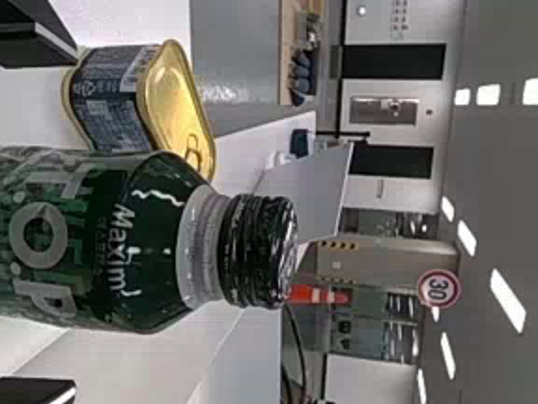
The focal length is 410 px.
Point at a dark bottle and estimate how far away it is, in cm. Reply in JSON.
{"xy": [96, 242], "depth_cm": 11.9}
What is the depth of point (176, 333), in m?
0.231
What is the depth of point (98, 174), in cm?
12.6
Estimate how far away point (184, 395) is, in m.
0.186
